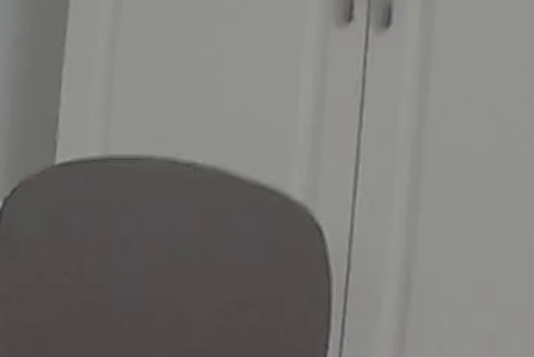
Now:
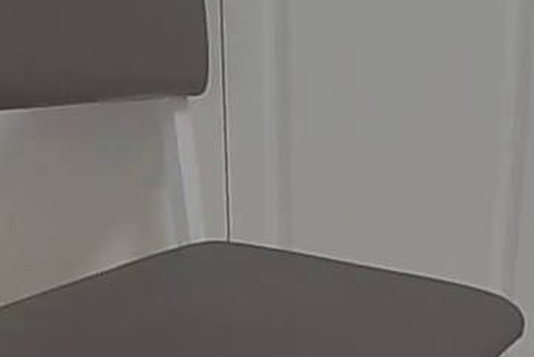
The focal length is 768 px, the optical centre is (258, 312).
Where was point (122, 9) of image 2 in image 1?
[254, 296]
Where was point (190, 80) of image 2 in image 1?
out of view
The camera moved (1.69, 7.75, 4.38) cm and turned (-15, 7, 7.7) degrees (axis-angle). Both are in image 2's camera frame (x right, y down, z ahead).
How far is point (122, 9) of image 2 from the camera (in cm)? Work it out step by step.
Match in image 1: (254, 296)
Lens distortion: too large to triangulate
Depth: about 69.0 cm
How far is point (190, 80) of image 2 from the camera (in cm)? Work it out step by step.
Match in image 1: out of view, so can't triangulate
Depth: about 77.6 cm
